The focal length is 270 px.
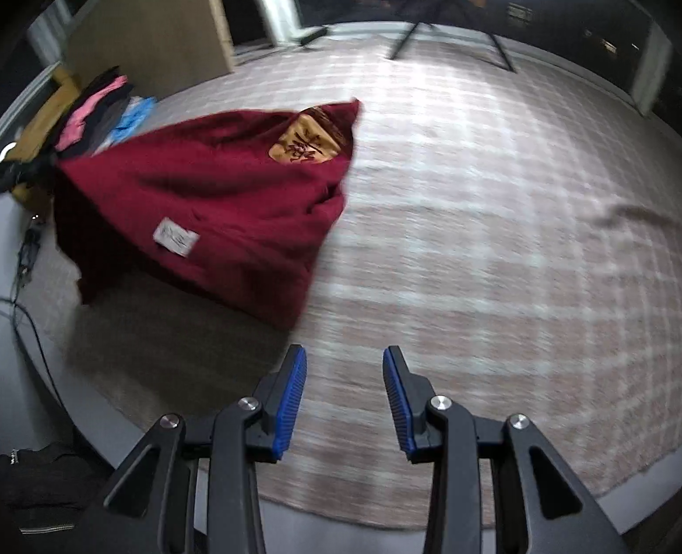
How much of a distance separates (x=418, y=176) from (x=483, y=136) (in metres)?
0.093

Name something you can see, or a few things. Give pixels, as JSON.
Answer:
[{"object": "wooden panel", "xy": [158, 33]}, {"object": "tripod", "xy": [406, 40]}, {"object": "cable", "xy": [32, 324]}]

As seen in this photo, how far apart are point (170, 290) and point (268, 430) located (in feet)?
0.581

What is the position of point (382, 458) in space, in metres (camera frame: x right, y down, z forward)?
(0.023, 0.100, 0.125)

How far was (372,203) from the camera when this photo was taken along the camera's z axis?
0.192 metres

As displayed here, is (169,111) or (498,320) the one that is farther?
(169,111)

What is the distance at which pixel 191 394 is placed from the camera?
15.7cm

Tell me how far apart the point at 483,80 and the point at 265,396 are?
414mm

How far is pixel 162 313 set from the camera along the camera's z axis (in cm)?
18.7

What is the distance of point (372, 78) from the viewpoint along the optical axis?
10.96 inches

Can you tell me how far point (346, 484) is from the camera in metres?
0.120

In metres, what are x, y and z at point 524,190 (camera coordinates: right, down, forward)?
(0.150, -0.072, 0.177)

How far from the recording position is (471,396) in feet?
0.427

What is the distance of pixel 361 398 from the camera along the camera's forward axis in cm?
14.1

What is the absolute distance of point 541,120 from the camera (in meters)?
0.212

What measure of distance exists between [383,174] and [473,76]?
25.2 cm

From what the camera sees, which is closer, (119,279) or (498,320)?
(498,320)

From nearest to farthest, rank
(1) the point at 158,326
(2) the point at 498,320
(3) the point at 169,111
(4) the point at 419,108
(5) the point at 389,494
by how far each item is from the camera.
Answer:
(5) the point at 389,494 < (2) the point at 498,320 < (1) the point at 158,326 < (4) the point at 419,108 < (3) the point at 169,111
